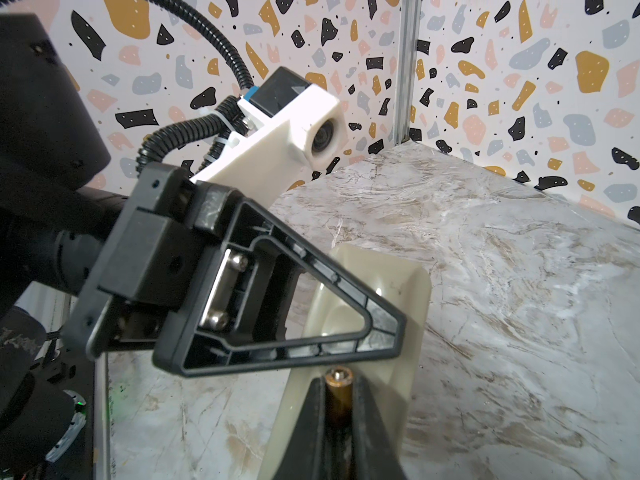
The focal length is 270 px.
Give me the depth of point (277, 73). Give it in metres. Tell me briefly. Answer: About 0.152 m from the camera.
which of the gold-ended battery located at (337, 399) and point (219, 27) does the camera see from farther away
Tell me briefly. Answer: Point (219, 27), it's more distant.
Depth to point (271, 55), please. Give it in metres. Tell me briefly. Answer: It's roughly 0.519 m from the lens.
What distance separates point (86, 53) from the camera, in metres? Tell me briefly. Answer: Approximately 0.402 m.
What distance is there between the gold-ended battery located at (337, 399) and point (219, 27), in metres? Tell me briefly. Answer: Straight line: 0.563 m.
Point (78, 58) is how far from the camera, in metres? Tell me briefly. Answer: About 0.400 m.
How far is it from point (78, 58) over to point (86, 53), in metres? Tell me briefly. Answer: approx 0.012 m
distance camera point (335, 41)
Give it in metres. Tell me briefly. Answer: Around 0.562 m.
